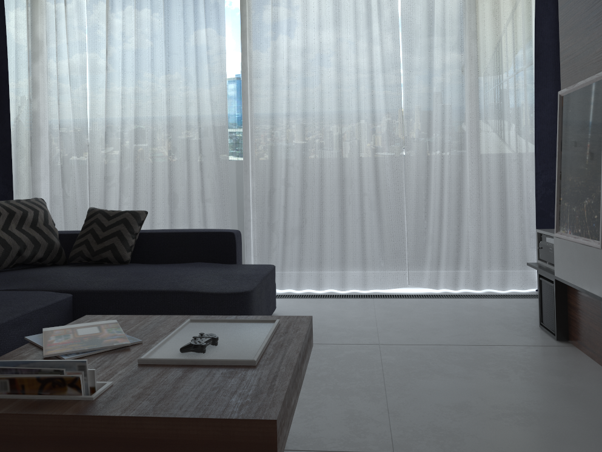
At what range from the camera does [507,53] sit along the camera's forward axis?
12.2ft

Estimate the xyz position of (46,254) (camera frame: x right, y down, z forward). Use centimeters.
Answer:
(-155, 17, 331)

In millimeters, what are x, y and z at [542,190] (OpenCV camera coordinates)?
(1682, -246, 3724)

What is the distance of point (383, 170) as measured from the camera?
3859 millimetres

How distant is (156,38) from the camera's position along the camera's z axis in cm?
400

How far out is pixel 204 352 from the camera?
145 cm

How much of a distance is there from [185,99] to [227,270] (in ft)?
5.23

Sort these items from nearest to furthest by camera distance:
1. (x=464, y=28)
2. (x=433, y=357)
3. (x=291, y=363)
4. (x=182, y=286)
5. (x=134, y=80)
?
(x=291, y=363) < (x=433, y=357) < (x=182, y=286) < (x=464, y=28) < (x=134, y=80)

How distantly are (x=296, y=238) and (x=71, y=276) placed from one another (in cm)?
164

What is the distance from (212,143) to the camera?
4.02 m

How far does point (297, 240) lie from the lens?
3948 mm

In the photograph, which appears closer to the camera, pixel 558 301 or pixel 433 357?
pixel 433 357

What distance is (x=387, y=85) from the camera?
378cm

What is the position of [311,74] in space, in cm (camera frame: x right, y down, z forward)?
(8, -111, 385)

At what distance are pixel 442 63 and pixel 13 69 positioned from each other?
3.33 meters

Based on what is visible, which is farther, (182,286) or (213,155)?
(213,155)

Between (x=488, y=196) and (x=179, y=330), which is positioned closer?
(x=179, y=330)

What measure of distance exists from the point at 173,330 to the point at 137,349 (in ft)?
0.62

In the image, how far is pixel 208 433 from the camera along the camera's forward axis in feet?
3.49

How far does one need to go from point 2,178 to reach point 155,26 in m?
1.68

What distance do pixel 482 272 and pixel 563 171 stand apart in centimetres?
143

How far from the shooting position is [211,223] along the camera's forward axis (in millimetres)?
4050

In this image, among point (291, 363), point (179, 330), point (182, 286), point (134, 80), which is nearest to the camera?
point (291, 363)
